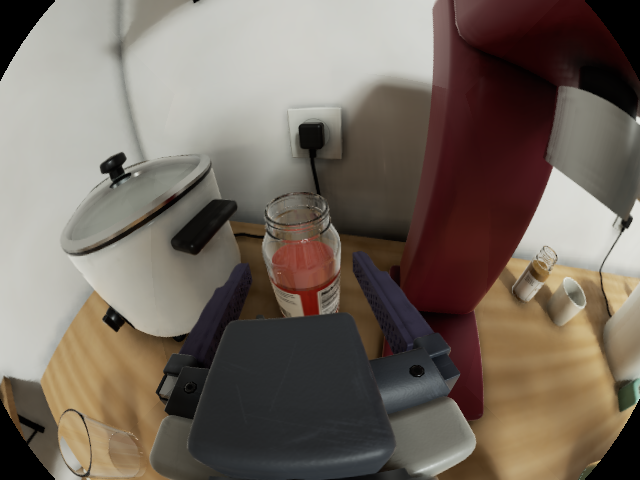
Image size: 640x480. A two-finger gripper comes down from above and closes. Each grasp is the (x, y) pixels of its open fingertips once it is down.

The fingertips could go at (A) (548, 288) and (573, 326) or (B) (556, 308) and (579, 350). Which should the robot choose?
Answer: A

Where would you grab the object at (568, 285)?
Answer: [[552, 284], [576, 321]]

